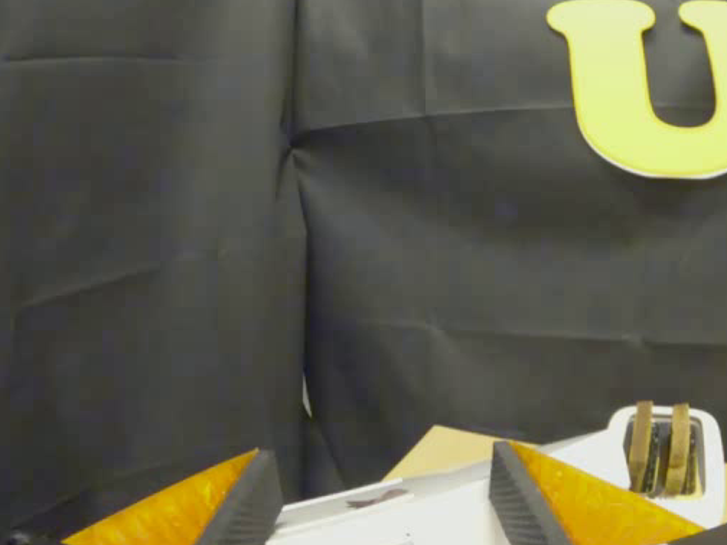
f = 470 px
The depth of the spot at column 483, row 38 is 25.6 in.
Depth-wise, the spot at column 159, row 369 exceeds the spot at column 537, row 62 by 4.5 in.
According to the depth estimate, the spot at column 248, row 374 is 33.9 in from the camera.
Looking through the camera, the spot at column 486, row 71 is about 25.9 in away.
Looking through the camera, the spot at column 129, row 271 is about 26.8 in away.
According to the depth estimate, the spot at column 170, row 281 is 29.1 in from the camera.
